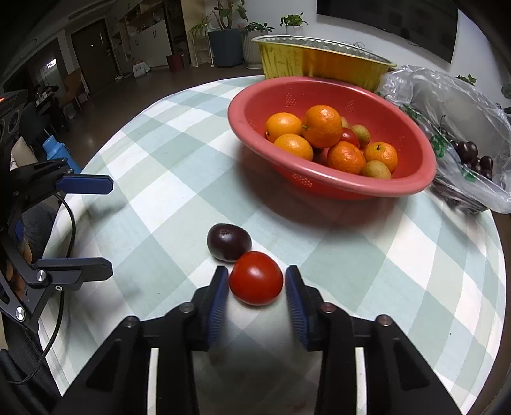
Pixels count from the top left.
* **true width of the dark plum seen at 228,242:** 3.0 cm
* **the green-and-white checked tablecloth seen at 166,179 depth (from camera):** 18.3 cm
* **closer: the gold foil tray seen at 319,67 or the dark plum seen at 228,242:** the dark plum
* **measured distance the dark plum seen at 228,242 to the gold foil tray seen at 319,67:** 23.8 cm
